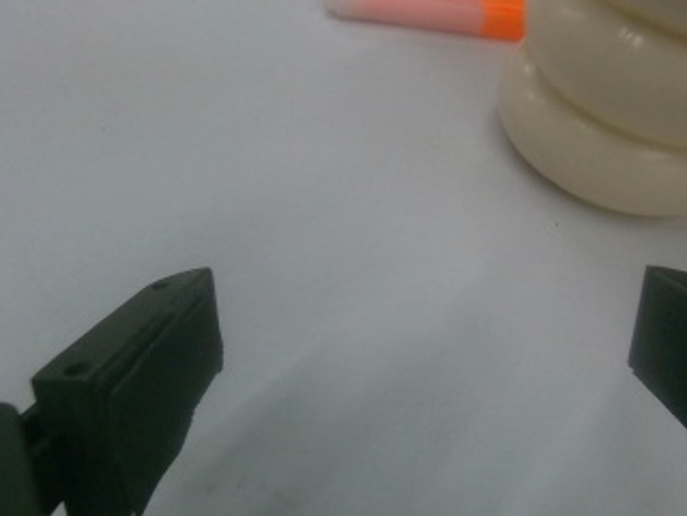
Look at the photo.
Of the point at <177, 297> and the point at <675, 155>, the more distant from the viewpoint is the point at <675, 155>.
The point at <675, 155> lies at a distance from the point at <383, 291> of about 10.3 centimeters.
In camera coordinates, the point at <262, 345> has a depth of 13.5 centimeters.
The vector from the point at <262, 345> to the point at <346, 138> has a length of 9.3 centimeters.
